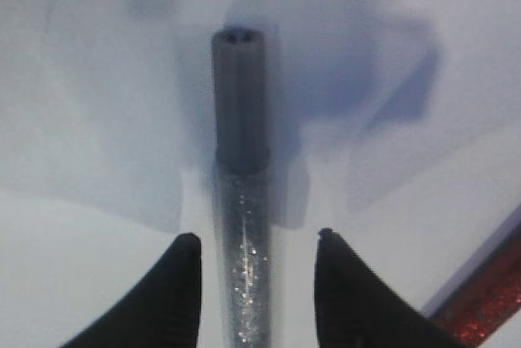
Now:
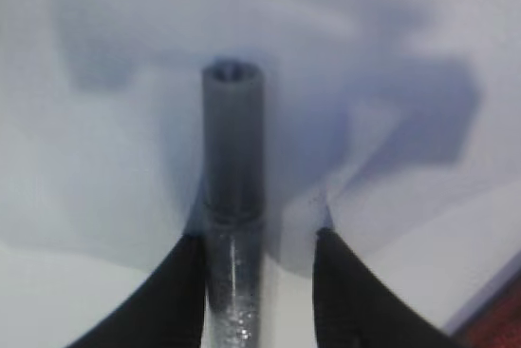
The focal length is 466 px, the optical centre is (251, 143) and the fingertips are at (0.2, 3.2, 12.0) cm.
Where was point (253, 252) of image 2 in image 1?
[259, 205]
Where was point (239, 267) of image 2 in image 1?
[246, 216]
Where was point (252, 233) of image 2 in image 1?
[258, 185]
